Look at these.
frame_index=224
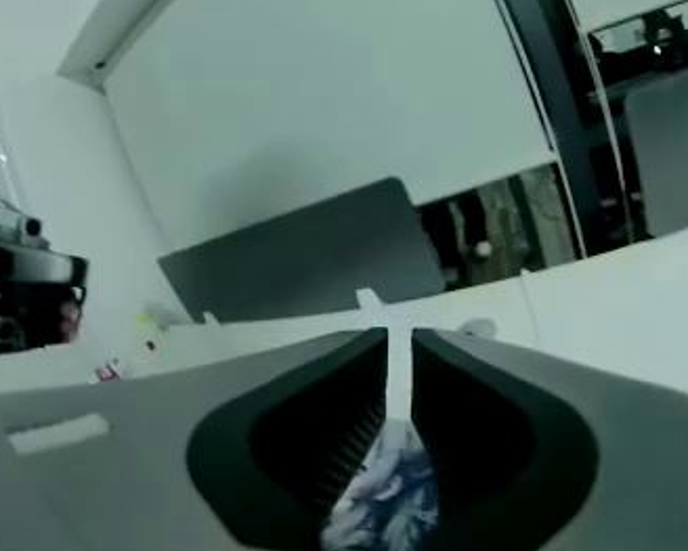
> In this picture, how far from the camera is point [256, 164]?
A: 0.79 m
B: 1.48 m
A
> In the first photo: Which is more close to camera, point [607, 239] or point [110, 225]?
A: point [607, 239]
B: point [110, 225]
A
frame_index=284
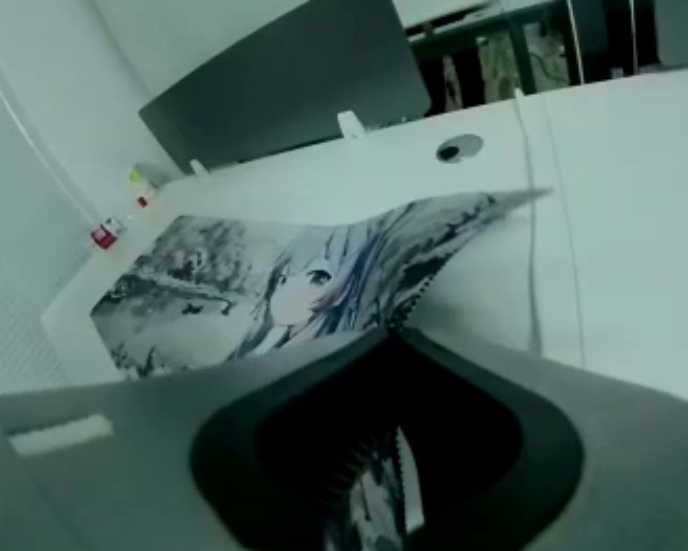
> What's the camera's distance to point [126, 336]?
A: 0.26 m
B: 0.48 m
B
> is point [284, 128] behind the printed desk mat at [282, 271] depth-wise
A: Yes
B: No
A
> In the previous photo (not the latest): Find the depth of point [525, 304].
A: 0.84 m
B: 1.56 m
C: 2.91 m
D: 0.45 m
D
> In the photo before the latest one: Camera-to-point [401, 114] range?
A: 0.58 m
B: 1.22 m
A
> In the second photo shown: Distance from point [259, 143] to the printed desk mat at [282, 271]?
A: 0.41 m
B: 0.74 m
A
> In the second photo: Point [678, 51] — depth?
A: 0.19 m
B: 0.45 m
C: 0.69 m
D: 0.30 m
A
